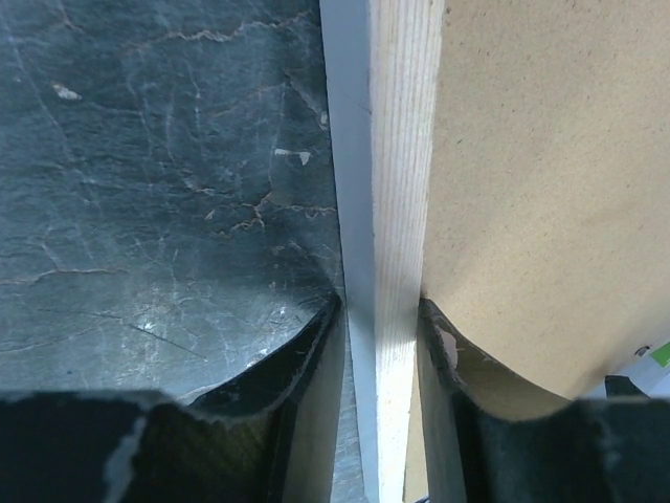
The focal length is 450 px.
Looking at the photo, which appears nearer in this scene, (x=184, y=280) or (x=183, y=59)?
(x=183, y=59)

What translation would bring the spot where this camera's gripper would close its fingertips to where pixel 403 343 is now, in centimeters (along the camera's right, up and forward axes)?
(1.0, -1.3, 1.0)

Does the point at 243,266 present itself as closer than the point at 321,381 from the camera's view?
No

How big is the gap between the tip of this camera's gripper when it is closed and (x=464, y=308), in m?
0.04

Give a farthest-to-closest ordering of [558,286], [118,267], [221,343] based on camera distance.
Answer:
[558,286] > [221,343] > [118,267]

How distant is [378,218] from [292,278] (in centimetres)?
3.4

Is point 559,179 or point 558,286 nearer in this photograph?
point 559,179

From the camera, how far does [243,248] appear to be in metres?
0.12

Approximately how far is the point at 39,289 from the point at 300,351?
57 mm

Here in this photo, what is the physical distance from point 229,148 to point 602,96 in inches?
4.17

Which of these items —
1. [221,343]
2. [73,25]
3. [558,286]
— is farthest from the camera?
[558,286]

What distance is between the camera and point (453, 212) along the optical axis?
127 millimetres

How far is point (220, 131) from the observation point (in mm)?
96

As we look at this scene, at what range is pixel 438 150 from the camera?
0.11 meters

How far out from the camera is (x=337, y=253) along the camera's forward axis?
0.442 ft

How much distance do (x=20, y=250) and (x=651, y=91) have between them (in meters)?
0.17

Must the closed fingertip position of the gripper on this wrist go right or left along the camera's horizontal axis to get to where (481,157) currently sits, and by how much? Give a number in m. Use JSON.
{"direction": "right", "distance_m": 0.025}

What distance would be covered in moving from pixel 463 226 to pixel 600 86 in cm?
5.6

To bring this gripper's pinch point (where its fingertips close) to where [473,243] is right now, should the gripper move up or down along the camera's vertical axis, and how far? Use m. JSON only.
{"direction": "up", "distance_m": 0.022}

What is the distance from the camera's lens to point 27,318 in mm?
106

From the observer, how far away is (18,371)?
114mm

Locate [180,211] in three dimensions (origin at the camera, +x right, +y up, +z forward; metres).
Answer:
(-0.034, 0.009, 0.105)

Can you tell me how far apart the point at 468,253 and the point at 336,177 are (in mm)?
54

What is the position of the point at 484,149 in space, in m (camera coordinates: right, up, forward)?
(0.040, 0.027, 0.118)

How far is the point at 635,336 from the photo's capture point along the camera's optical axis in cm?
28.8

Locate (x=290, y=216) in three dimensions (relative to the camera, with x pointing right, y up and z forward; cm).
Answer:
(-1.1, 0.9, 11.9)

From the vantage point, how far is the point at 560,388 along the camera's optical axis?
279mm
